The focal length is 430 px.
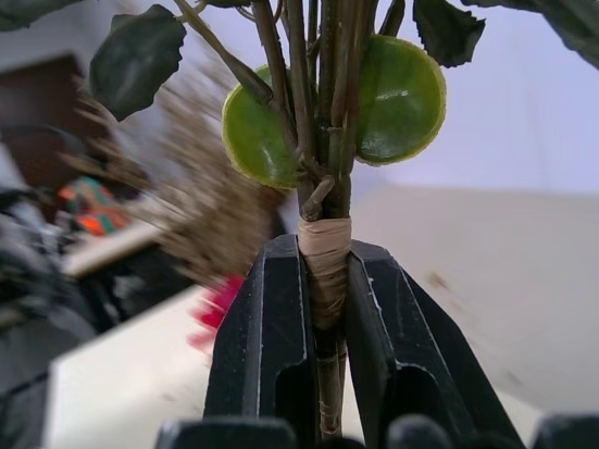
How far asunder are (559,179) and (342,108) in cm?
71.8

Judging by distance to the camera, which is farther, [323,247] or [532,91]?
[532,91]

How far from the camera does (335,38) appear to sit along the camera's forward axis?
2.99 inches

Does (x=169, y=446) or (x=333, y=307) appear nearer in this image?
(x=169, y=446)

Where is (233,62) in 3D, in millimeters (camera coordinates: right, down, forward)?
(-14, -33, 87)

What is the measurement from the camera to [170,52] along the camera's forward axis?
0.09 meters

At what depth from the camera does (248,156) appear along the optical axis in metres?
0.09

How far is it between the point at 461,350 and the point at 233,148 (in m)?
0.06

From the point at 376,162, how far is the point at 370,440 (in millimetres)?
51

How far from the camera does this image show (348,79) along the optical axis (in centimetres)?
7.8

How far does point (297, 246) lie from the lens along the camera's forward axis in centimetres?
8.9

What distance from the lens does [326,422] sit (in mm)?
89

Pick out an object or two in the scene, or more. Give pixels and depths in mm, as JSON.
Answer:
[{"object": "tan wrap", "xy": [324, 248], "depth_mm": 85}]

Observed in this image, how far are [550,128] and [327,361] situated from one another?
2.257ft

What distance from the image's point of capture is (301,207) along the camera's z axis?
3.41 inches

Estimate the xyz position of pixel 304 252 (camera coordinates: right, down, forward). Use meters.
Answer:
(0.001, 0.005, 0.085)

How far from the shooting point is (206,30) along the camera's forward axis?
97 millimetres

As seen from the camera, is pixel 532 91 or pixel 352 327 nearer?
pixel 352 327
